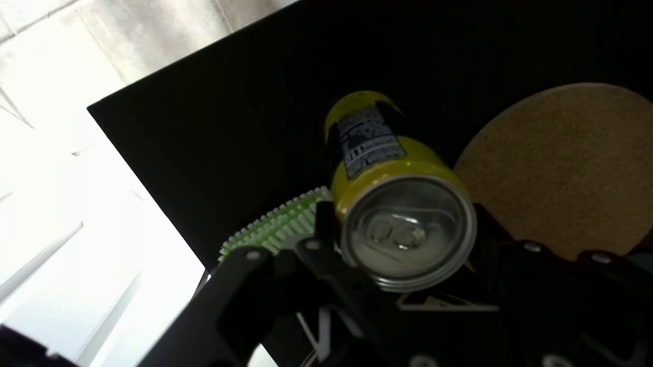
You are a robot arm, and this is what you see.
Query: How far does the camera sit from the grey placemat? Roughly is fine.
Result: There isn't a grey placemat in this view.
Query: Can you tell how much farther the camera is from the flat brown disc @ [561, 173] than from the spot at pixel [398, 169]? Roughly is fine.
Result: by 14 centimeters
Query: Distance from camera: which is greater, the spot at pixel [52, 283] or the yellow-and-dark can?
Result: I'd go with the spot at pixel [52, 283].
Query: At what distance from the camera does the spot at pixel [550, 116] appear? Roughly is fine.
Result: I'd estimate 27 centimeters.
